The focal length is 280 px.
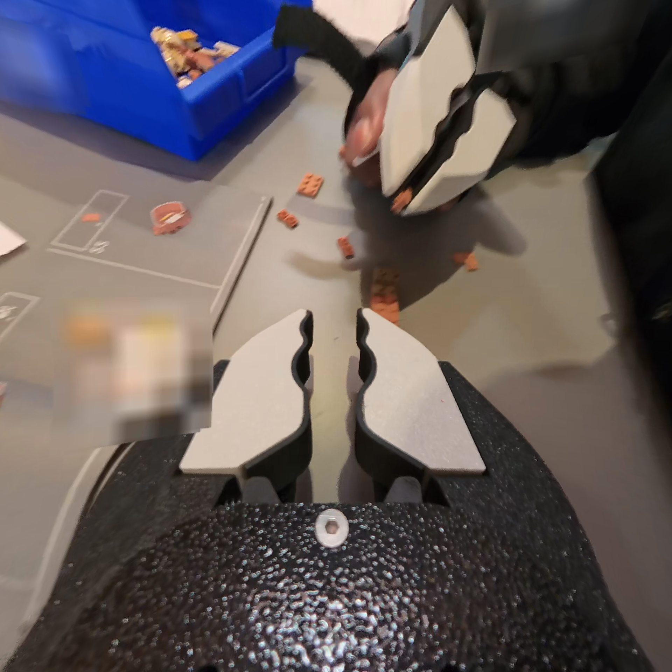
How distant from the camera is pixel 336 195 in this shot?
0.237 meters

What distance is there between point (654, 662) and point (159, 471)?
0.729 ft

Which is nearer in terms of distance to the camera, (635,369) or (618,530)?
(618,530)

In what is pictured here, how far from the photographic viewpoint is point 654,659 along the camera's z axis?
4.93 inches

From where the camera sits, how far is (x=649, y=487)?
158 millimetres

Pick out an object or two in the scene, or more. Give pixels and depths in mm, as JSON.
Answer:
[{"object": "long orange plate", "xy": [384, 291], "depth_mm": 193}, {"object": "flat square plate", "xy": [310, 184], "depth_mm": 235}, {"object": "blue bin", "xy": [218, 105], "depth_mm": 209}]

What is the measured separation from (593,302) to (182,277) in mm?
297

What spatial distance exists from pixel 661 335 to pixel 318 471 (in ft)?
0.831

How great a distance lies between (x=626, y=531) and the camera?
14.7 centimetres

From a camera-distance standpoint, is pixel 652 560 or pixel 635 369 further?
pixel 635 369

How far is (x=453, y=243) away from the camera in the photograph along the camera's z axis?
227mm

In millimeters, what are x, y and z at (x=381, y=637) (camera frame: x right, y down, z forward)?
(6, 41, 38)

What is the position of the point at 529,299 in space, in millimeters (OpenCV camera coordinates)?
(144, -27, 209)

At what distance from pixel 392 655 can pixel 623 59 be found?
0.408 meters

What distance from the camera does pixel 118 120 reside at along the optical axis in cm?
22.7

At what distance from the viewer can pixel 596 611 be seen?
0.142ft

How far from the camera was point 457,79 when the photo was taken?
132 millimetres

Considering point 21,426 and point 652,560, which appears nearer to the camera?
point 21,426
